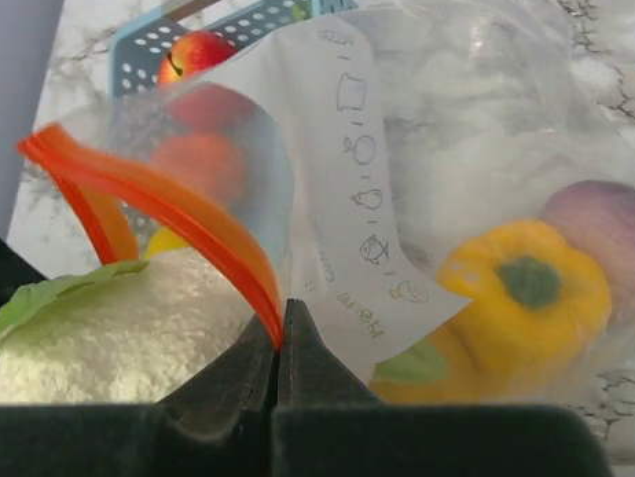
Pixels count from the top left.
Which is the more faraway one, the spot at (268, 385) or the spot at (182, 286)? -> The spot at (182, 286), it's more distant.
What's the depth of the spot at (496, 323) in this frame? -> I'd say 251 mm.
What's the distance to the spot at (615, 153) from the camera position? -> The depth is 315 mm.
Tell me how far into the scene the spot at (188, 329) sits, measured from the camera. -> The spot at (188, 329) sits about 136 mm away.
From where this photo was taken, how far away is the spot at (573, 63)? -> Somewhere near 335 mm.
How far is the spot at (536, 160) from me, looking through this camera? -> Looks like 333 mm.
